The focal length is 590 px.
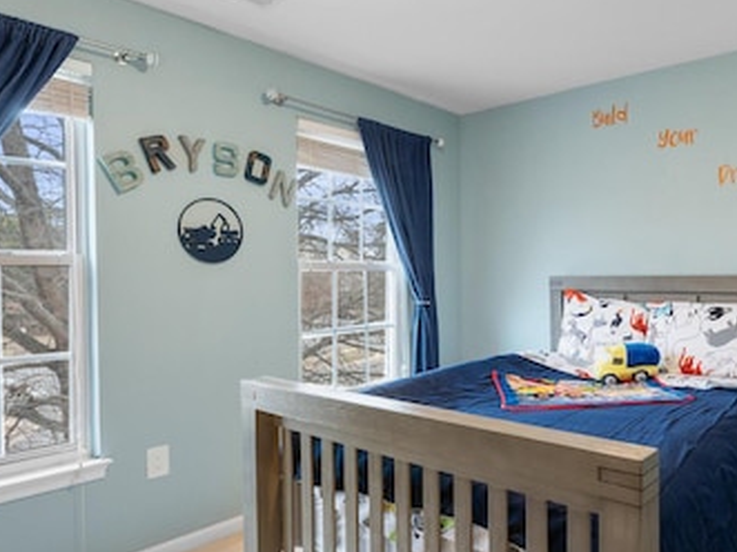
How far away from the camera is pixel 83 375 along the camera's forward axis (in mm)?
2520

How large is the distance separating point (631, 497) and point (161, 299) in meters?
2.12

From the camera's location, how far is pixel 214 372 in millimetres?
2801

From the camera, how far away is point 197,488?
2.73m

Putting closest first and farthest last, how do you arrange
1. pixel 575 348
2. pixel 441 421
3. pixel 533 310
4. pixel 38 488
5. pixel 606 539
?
pixel 606 539
pixel 441 421
pixel 38 488
pixel 575 348
pixel 533 310

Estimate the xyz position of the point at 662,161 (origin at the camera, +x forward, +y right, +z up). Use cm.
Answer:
(283, 154, 60)

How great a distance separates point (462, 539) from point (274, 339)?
5.95 ft

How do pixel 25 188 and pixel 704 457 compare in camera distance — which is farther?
pixel 25 188

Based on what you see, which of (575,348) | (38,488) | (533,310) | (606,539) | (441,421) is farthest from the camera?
(533,310)

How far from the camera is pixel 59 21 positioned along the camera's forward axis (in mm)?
2420

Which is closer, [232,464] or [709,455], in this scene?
[709,455]

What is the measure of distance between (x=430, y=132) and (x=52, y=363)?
233cm

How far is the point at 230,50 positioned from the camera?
2851mm

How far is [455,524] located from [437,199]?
106 inches

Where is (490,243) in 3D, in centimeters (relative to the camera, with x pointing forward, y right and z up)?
(372, 81, 21)

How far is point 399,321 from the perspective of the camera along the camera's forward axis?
11.9 ft

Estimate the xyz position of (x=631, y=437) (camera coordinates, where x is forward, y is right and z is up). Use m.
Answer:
(1.56, 0.75, -0.46)

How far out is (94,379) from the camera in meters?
2.51

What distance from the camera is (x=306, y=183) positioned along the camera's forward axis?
127 inches

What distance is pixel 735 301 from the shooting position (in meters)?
2.48

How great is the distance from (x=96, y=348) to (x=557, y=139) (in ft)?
8.19

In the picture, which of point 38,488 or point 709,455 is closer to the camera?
point 709,455

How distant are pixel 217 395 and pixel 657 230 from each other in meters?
2.27
